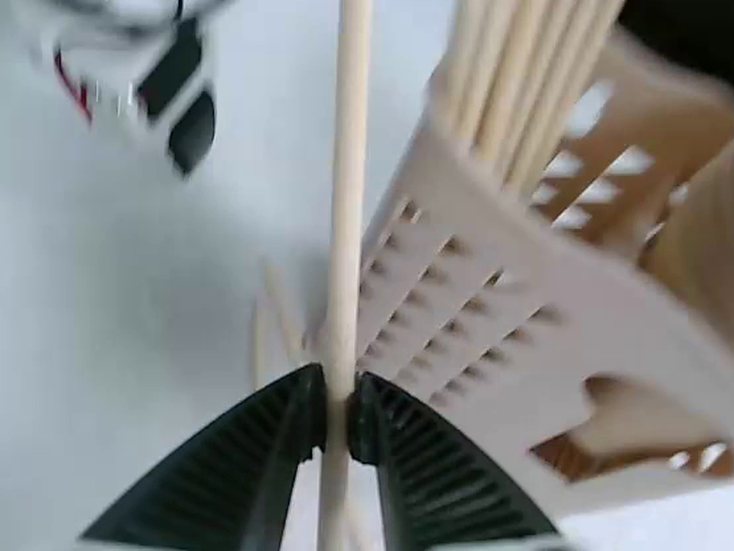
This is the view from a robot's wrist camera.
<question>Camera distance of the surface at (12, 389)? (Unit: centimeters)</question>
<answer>24.0</answer>
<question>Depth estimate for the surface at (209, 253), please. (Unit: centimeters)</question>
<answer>29.1</answer>
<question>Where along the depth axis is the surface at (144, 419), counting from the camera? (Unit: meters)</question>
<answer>0.251</answer>
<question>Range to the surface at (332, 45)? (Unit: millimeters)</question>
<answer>374</answer>
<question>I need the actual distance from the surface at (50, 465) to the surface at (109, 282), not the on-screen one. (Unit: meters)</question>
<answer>0.082</answer>
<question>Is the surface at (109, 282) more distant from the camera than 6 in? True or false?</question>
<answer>True</answer>
